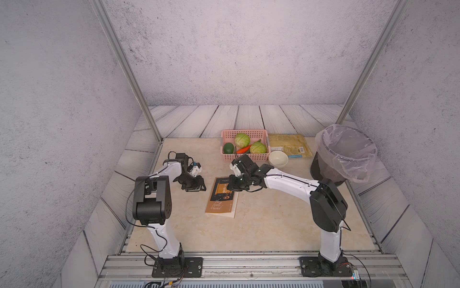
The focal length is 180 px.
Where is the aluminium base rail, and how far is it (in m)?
(380, 272), 0.728 m
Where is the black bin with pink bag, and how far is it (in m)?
(343, 151), 0.958 m
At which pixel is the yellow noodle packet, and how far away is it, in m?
(296, 145), 1.163 m
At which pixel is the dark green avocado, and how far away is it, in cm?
(228, 148), 112.6 cm
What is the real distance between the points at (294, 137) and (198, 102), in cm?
66.7
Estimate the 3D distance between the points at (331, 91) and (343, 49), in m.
0.218
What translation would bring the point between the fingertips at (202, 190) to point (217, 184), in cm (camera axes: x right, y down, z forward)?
7.2, -2.3, 3.8
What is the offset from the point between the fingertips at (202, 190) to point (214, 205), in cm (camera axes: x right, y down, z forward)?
6.8, 6.5, -4.5
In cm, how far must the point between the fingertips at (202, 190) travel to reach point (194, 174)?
11.5
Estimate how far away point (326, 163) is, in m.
0.868
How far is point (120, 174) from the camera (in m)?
0.853
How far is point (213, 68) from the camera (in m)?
0.917
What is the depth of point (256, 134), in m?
1.200
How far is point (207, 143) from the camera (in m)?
1.221
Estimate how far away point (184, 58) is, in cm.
88.2
